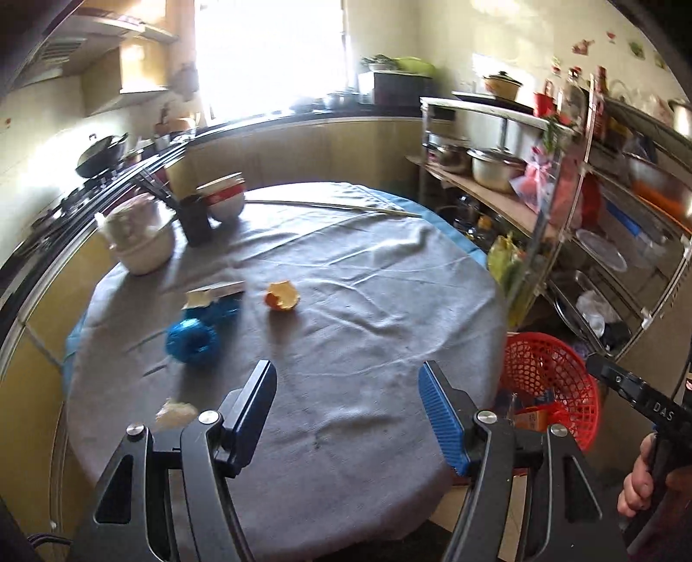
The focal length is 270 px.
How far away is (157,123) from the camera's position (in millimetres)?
1318

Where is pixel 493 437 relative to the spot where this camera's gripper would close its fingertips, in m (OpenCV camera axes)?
(0.045, 0.008, -0.067)

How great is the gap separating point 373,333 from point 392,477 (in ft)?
0.593

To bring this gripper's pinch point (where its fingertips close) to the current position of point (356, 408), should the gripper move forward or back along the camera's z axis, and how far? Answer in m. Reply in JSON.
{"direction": "forward", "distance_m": 0.136}

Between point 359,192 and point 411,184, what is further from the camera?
point 411,184

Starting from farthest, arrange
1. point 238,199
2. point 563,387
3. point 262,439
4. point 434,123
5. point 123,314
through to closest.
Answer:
1. point 434,123
2. point 238,199
3. point 123,314
4. point 563,387
5. point 262,439

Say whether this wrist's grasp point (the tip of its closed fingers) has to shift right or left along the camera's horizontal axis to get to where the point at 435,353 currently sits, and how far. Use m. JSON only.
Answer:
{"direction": "right", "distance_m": 0.111}

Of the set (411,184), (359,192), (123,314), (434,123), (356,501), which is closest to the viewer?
(356,501)

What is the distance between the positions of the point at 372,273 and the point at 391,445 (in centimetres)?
27.2

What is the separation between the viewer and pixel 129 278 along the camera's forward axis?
1.545 feet

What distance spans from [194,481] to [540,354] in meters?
0.527

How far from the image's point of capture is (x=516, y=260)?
0.710 meters

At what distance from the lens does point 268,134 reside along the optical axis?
1.317 metres

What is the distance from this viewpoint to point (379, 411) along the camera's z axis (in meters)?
0.263

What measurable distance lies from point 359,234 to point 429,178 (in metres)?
0.843

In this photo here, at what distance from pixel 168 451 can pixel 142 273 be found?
584 millimetres

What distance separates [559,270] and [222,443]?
0.885 m

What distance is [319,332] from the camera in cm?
34.7

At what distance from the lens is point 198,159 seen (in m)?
1.292

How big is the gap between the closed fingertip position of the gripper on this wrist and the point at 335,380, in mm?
175

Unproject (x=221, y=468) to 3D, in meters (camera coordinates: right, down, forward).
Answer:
(-0.037, 0.052, 0.061)

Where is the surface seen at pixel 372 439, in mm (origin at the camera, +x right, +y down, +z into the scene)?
(27, 144, 240)

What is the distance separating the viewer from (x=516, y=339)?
0.381 meters

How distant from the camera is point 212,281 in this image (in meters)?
0.438

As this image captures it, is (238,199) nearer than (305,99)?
Yes

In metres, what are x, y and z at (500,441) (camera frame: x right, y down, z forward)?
(0.047, 0.044, 0.061)
